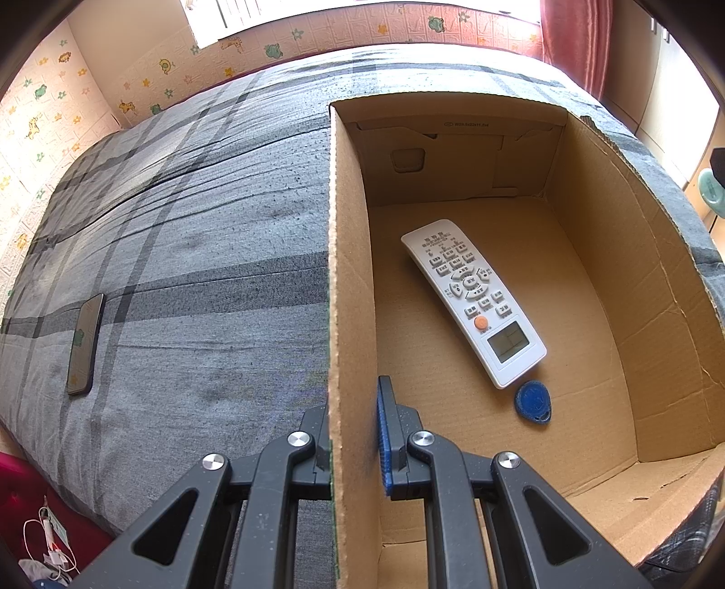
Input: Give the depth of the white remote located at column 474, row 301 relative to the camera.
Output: 178 mm
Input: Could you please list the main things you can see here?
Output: I can see a cardboard box, a white remote control, a small blue object, a dark phone, a grey striped cloth, a curtain, a window and a black gripper.
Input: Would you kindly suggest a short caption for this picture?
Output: Gripper over a cardboard box
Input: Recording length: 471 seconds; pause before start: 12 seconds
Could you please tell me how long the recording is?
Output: The recording is 471 seconds long.
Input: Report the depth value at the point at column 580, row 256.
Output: 197 mm
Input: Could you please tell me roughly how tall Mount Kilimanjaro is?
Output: About 5,895 metres
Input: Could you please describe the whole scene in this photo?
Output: An open cardboard box sits on a grey striped cloth that looks like bedding, with a white remote control and a small blue object inside it. A dark phone lies on the cloth to the left, and black gripper fingers reach in from the bottom edge. Behind are a bright window, a patterned wall and a reddish curtain.
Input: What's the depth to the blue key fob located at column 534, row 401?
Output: 153 mm
